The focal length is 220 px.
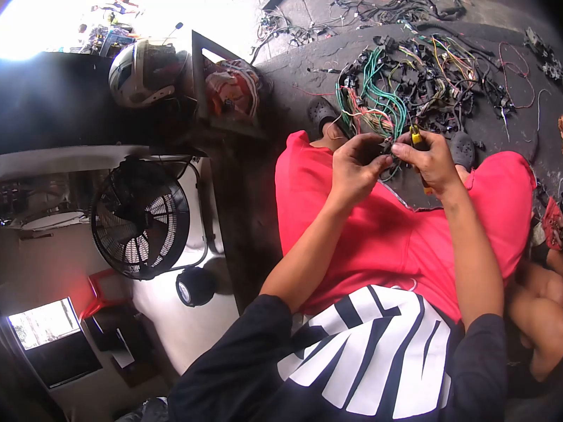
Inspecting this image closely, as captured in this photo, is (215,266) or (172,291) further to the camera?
(172,291)

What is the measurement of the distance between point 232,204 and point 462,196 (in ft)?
3.248

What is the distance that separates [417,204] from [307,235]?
2.077ft

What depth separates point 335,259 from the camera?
1.160 ft

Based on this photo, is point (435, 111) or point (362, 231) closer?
point (362, 231)

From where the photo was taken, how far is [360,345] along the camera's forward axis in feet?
0.736

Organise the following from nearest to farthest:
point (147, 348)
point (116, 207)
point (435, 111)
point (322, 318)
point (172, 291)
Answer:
point (322, 318) < point (435, 111) < point (116, 207) < point (172, 291) < point (147, 348)

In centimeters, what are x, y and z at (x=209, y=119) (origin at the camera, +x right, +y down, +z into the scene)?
(-23.2, -29.7, 63.6)

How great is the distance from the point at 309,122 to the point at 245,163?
0.371 meters

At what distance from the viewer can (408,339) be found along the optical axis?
8.94 inches

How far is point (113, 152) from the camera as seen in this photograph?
2.466 ft

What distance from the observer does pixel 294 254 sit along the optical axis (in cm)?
34.0

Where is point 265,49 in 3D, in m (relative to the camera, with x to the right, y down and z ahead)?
(-0.117, -1.282, 1.377)

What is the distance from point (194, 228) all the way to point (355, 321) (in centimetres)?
104.3

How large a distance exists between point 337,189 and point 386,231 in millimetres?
125

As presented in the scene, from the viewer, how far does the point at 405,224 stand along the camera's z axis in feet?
1.134

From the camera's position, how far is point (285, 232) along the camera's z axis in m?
0.417

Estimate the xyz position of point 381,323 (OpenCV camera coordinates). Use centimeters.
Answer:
(14.2, 15.8, 25.4)

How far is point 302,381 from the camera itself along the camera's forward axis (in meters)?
0.186

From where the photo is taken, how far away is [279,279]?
0.339 m

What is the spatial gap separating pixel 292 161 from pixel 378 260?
9.81 inches

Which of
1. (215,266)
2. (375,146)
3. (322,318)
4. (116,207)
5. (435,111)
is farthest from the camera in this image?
(215,266)

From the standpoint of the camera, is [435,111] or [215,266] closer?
[435,111]
